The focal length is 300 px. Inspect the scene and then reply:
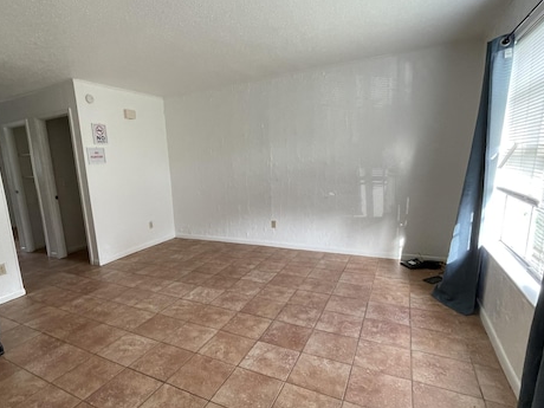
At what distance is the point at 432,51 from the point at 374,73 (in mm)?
573

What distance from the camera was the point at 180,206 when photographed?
5183mm

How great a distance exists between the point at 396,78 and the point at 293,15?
5.90 ft

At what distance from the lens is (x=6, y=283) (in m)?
2.74

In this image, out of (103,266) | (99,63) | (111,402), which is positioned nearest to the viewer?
(111,402)

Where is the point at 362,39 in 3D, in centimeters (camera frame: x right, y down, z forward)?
(83, -156, 319)

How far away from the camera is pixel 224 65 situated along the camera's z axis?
3.54 metres

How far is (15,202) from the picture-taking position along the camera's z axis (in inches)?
172

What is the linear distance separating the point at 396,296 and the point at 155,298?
91.8 inches

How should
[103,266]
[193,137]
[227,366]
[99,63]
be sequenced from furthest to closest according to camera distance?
1. [193,137]
2. [103,266]
3. [99,63]
4. [227,366]

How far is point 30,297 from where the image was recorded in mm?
2834

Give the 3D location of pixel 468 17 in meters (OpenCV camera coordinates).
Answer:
(1.60, -1.54, 2.90)

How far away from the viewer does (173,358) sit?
196 cm

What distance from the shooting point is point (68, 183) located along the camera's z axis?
14.4 feet

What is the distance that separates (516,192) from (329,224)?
2.18 meters

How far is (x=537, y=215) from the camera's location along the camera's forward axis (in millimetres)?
2011

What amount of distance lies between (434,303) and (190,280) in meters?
2.40

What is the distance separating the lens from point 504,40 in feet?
8.08

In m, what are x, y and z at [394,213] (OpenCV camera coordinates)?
(1.46, 0.14, 3.98)

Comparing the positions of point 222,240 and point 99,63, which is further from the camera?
point 222,240

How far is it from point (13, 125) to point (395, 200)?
17.6 feet

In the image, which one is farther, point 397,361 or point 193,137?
point 193,137
